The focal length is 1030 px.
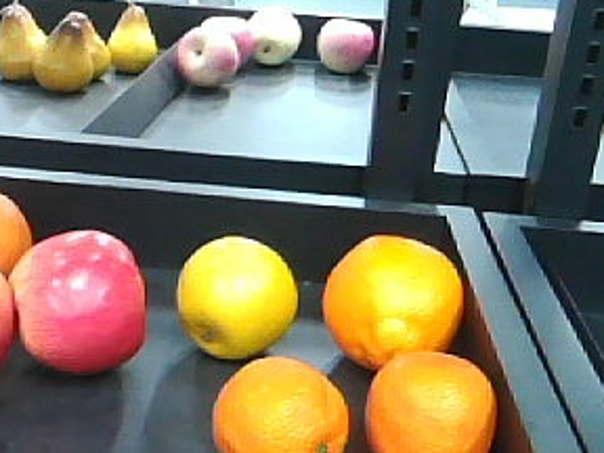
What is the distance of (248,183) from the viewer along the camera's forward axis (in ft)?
3.11

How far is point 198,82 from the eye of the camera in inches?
55.54

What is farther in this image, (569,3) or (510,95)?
(510,95)

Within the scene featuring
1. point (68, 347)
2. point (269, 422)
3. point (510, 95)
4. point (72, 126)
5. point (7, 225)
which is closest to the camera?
point (269, 422)

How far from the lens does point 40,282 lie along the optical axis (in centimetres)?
63.6

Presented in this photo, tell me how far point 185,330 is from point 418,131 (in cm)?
25.3

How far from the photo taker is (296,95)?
1437 mm

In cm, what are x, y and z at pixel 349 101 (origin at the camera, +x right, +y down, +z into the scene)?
(6.3, -16.8, 142.2)

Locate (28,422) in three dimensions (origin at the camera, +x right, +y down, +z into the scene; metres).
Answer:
(-0.168, 0.121, 0.619)

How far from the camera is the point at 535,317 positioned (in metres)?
0.68

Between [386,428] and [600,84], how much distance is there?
0.37 meters

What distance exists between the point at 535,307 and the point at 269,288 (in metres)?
0.17

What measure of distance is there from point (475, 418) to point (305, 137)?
2.372 ft

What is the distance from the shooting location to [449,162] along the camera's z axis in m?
1.05

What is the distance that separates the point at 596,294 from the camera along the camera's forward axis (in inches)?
33.62

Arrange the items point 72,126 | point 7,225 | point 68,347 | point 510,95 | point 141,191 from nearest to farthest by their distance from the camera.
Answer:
point 68,347 → point 7,225 → point 141,191 → point 72,126 → point 510,95

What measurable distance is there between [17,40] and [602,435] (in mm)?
1016

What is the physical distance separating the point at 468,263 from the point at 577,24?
8.04 inches

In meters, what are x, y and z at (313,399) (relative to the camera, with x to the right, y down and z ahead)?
(0.006, 0.094, 0.561)

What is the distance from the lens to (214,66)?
54.89 inches

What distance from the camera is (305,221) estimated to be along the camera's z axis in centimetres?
84.5

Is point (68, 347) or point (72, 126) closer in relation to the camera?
point (68, 347)

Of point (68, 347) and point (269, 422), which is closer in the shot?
point (269, 422)
